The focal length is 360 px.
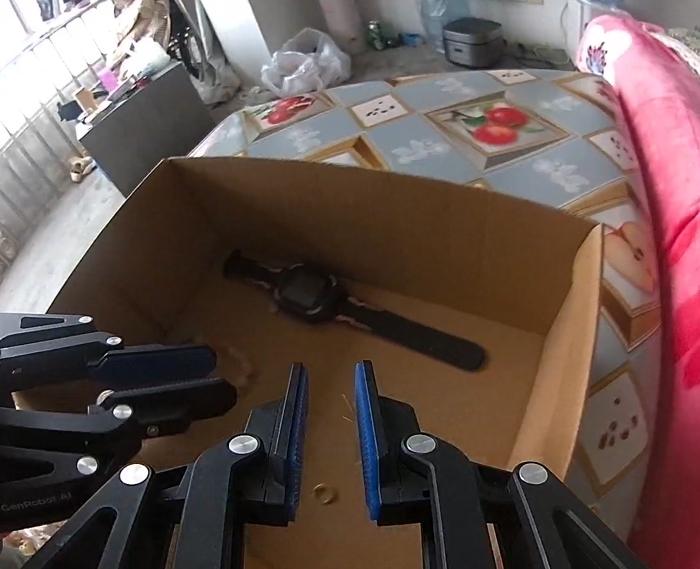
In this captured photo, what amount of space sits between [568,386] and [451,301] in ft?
0.414

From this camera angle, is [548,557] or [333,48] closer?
[548,557]

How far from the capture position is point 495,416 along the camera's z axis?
0.652 feet

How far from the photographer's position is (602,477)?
15.6 centimetres

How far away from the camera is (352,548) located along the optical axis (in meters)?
0.173

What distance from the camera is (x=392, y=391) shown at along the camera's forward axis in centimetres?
22.4

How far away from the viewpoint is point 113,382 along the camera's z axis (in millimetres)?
132

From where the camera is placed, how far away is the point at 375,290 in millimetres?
268

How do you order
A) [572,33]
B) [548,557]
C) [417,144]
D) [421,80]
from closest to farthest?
[548,557]
[417,144]
[421,80]
[572,33]

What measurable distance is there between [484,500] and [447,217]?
0.141 meters

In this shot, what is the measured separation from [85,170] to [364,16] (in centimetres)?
191.6

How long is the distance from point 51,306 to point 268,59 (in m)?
1.747

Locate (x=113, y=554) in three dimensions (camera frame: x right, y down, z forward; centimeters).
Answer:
(-4.1, 4.7, 3.9)

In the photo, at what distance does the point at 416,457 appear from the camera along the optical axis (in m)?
0.074

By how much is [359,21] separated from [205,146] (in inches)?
64.54

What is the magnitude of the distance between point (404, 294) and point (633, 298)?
18.0 cm

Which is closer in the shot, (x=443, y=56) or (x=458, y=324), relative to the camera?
(x=458, y=324)

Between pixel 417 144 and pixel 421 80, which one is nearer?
pixel 417 144

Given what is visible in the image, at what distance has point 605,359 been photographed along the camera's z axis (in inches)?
7.69

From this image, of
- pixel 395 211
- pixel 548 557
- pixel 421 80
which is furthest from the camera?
pixel 421 80

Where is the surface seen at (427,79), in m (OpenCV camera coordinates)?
(0.110, -0.284, 0.441)

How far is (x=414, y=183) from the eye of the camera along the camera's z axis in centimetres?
17.2

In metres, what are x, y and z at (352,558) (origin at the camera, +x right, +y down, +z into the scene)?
(0.003, 0.160, 0.169)
